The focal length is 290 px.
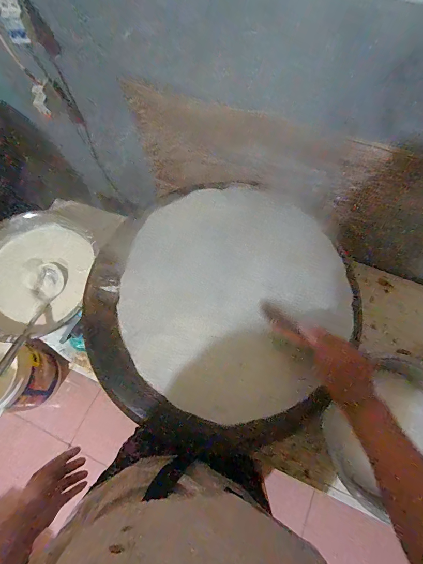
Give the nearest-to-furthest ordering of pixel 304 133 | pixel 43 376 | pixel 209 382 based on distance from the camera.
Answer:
pixel 209 382 < pixel 304 133 < pixel 43 376

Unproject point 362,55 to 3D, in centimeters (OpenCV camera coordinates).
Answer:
(28.5, -42.9, 55.7)

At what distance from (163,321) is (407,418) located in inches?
25.56

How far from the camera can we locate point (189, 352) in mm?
548

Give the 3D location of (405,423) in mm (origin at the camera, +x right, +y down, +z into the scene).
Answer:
(476, 347, 725)

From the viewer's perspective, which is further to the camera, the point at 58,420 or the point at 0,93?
the point at 58,420

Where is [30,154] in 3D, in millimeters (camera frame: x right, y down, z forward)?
(-509, -358, 831)

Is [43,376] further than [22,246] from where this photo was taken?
Yes

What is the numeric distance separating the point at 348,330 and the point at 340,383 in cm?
10.4

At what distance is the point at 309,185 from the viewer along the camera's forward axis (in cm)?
72.3

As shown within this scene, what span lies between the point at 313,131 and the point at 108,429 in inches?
53.64

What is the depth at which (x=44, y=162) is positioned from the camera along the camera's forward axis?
86.2 cm

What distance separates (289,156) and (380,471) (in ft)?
2.07

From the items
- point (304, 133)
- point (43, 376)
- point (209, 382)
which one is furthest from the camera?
point (43, 376)

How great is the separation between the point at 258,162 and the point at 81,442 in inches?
51.84

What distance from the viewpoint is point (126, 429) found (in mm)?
1309

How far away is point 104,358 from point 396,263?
2.656 feet

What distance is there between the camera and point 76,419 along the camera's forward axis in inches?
50.92

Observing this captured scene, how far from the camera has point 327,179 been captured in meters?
0.70

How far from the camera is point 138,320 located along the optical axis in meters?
0.57

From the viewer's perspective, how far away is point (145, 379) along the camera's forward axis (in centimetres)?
53.2

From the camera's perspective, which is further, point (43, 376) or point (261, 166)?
point (43, 376)

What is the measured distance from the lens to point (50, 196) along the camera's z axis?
91.3cm
